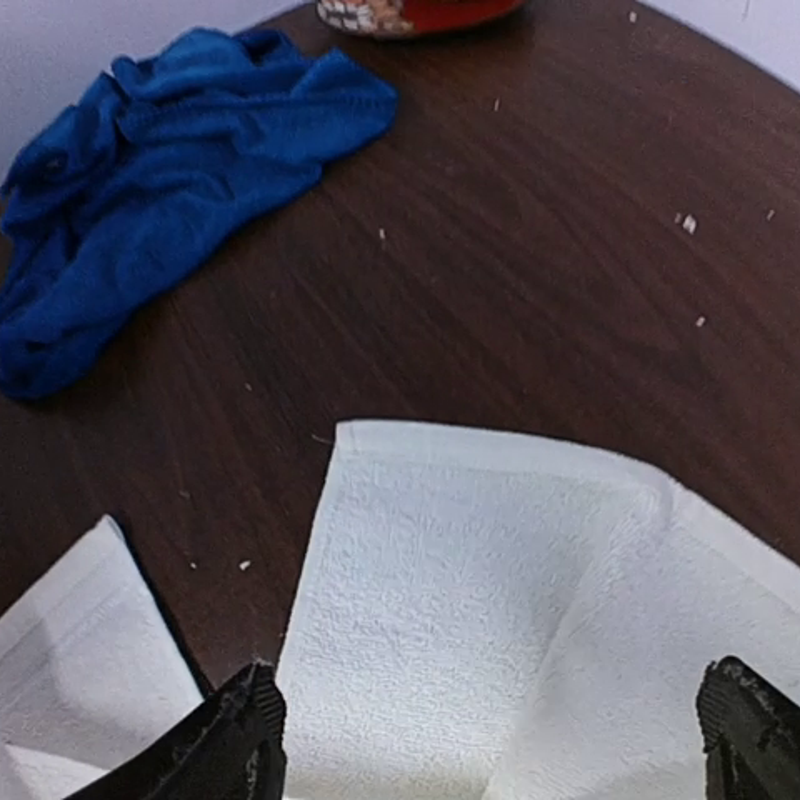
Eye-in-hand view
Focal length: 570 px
> Determine the left-right offset of the blue towel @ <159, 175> from the fingertips. Answer in a sentence.
Centering the tool tip on the blue towel calls for a sideways translation of 6.7 in to the left.
> tcp to the blue towel along the approach axis, how far
Answer in a sentence.
Ignoring sideways offset, the blue towel is ahead of the fingertips along the gripper's pointing direction by 8.1 in.
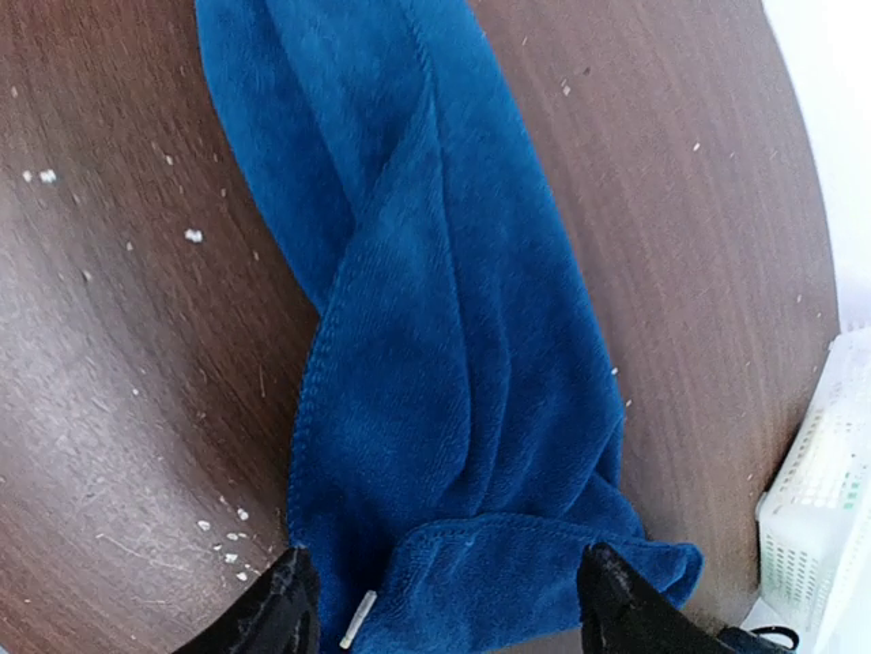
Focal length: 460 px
> Determine the left-right offset of the towel @ <422, 314> from the fingertips. Answer in a sentence.
Centering the tool tip on the towel @ <422, 314> calls for a sideways translation of 0.3 in to the left.
> tcp to the towel @ <422, 314> along the approach axis, how far
Answer in a sentence.
Ignoring sideways offset, the towel @ <422, 314> is ahead of the fingertips along the gripper's pointing direction by 2.6 in.
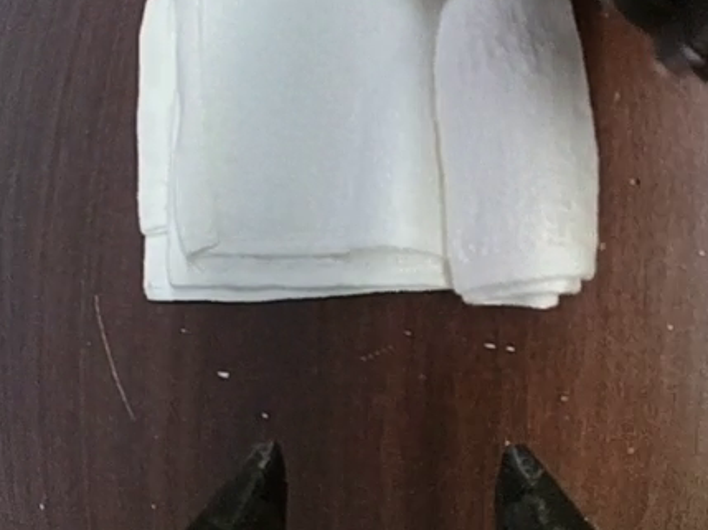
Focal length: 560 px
> Determine the left-right offset of the white towel @ <279, 104> from the fingertips. Answer in a sentence.
Centering the tool tip on the white towel @ <279, 104> calls for a sideways translation of 1.4 in to the left.
> tcp to the white towel @ <279, 104> along the approach axis, how far
Answer in a sentence.
Ignoring sideways offset, the white towel @ <279, 104> is ahead of the fingertips along the gripper's pointing direction by 4.2 in.
